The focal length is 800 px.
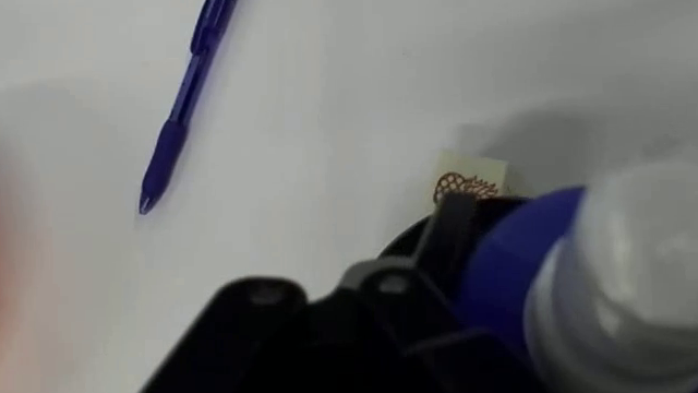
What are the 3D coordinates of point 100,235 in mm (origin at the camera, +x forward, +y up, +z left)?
(405, -18, 119)

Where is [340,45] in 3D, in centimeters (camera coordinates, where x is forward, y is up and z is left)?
(37.4, 7.1, 0.4)

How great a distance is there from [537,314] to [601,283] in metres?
0.023

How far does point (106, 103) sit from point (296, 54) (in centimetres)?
11.0

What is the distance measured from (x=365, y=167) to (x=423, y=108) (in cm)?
3.6

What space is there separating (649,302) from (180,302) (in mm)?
306

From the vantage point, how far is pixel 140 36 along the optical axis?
42.8 cm

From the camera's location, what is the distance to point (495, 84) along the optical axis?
336mm

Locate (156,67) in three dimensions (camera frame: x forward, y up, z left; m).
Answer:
(0.418, 0.067, 0.098)

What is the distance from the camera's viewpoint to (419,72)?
1.158ft

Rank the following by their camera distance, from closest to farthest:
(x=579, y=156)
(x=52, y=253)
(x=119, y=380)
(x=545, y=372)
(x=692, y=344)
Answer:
(x=692, y=344) → (x=545, y=372) → (x=579, y=156) → (x=119, y=380) → (x=52, y=253)

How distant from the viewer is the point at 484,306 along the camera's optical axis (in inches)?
5.26

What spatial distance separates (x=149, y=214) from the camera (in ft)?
1.300

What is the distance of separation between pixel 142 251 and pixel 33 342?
69 millimetres

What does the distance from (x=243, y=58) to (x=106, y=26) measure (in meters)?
0.093

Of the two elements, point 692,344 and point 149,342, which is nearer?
point 692,344

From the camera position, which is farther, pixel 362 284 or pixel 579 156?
pixel 579 156

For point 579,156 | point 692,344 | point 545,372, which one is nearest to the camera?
point 692,344

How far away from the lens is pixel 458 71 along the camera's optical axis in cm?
34.5

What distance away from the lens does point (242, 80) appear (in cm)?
39.3

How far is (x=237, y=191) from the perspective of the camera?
378 mm

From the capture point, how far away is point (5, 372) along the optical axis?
40.7cm

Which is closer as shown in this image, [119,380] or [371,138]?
[371,138]
